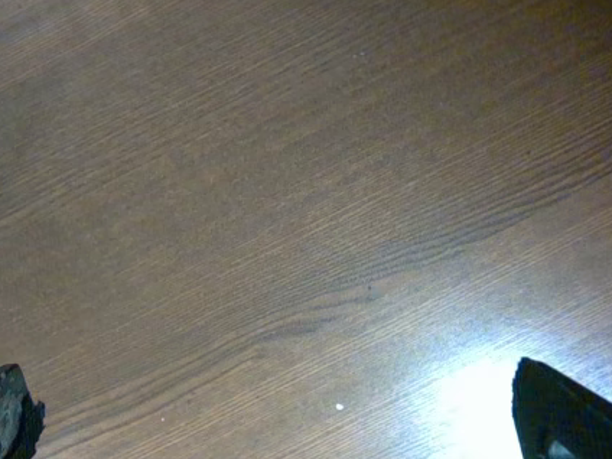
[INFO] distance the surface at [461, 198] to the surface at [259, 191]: 6 inches
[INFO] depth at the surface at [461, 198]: 15 inches
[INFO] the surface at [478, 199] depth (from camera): 15 inches
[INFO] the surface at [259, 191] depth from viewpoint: 14 inches
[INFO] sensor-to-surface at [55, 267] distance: 13 inches
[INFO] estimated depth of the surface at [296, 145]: 14 inches
